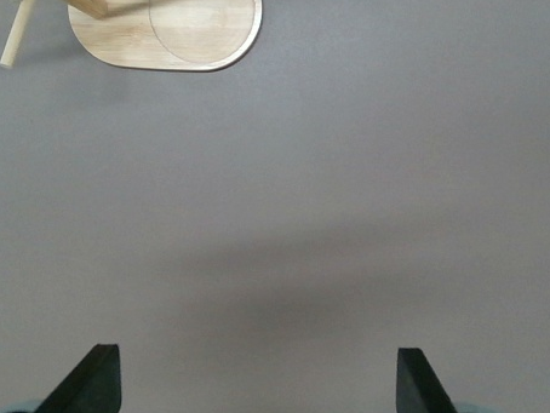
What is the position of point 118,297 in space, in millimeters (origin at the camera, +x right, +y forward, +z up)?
(-192, 589, -111)

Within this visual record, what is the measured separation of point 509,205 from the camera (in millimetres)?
549

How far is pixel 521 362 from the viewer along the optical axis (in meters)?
0.583

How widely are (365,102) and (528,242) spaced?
261 millimetres

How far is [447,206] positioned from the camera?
552 millimetres

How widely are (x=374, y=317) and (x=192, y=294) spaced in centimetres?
22.6

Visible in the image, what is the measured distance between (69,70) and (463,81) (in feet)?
1.497

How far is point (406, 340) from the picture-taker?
0.584 meters

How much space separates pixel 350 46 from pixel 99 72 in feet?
0.956

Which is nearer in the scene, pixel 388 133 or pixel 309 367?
pixel 388 133

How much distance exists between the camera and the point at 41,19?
53.3cm

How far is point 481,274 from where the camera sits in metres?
0.565

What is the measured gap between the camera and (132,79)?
0.541 meters

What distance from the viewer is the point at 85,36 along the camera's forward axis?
52.7cm

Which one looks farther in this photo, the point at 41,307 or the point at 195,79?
the point at 41,307

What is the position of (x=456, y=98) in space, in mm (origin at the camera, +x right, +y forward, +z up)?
(210, 530, 125)
